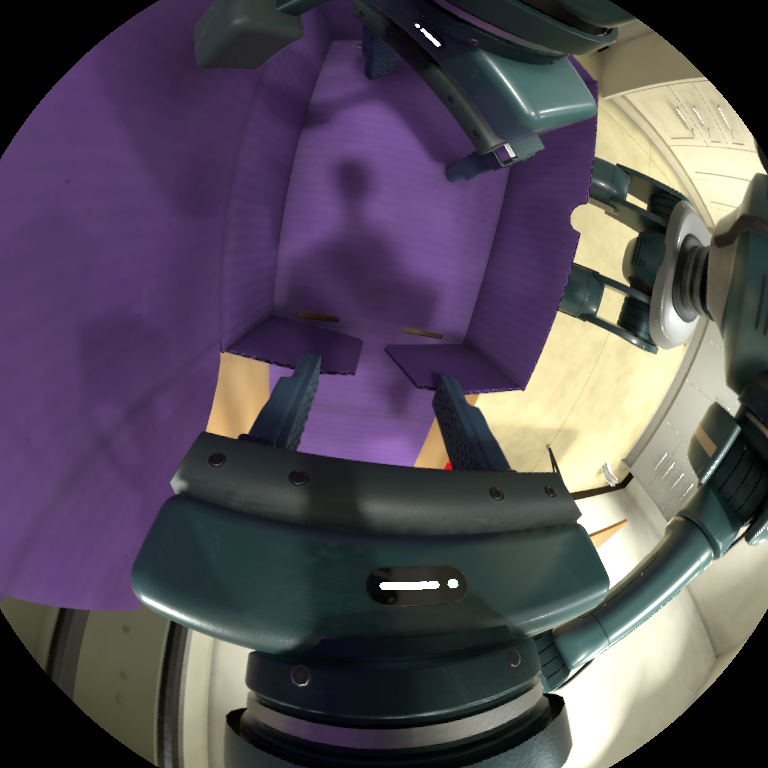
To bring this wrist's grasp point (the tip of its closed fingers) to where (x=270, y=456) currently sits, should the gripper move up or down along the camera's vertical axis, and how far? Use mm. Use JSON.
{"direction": "down", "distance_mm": 20}

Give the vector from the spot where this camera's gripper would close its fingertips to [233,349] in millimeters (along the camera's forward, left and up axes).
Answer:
(-13, 85, 18)

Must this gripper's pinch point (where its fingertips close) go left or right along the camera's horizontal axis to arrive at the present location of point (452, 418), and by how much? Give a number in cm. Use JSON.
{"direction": "right", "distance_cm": 3.6}

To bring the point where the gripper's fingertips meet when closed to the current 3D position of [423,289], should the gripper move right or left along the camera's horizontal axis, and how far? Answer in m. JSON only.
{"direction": "right", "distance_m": 0.034}

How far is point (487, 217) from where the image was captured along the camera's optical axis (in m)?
0.18

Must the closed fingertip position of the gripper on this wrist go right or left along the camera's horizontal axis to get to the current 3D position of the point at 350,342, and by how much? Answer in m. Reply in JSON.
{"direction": "left", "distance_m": 0.022}

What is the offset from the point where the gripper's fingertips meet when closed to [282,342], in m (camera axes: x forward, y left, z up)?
(0.012, 0.063, 0.025)

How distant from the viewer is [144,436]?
0.246 feet

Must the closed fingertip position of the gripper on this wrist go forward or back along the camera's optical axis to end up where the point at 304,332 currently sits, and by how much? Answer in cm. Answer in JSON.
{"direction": "forward", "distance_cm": 3.6}

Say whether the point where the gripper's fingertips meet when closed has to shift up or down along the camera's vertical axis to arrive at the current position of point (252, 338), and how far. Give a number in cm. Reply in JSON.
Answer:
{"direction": "up", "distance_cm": 2.7}

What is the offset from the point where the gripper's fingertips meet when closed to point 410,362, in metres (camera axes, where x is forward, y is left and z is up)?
(0.027, -0.021, 0.012)

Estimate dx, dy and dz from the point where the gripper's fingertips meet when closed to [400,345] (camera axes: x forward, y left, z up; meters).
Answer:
(0.051, -0.015, 0.027)

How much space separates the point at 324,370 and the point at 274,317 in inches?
3.28

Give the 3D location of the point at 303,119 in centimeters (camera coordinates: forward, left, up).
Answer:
(12.2, 5.9, 19.4)

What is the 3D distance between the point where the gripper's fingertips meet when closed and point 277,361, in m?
0.06

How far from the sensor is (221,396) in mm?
239

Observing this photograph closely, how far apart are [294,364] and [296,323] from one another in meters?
0.07

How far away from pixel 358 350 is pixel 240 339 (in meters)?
0.08

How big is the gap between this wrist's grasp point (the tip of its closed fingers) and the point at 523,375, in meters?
0.10

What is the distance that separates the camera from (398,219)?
17.4 cm
